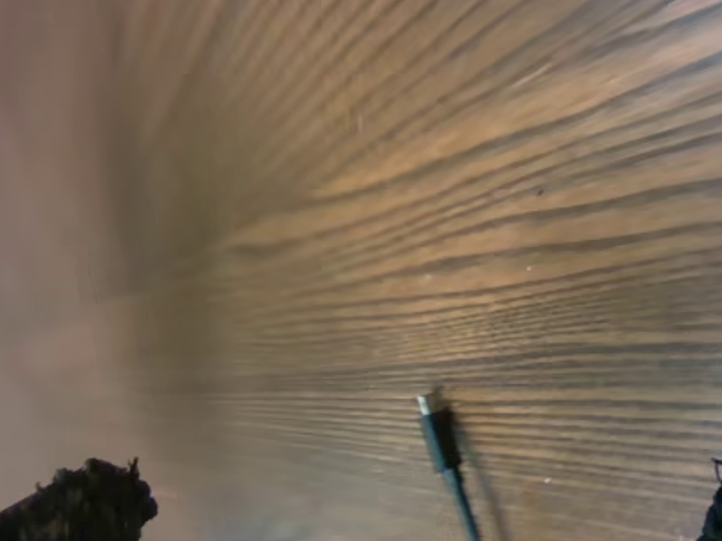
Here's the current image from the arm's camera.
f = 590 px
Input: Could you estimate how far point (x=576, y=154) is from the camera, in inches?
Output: about 5.6 inches
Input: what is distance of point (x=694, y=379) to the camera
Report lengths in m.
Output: about 0.135 meters
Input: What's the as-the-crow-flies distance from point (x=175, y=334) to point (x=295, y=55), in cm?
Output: about 22.9 centimeters
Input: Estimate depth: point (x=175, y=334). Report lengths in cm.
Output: about 38.7 centimeters
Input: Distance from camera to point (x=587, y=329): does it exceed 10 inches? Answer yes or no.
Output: no
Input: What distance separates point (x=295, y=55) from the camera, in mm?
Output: about 214 millimeters
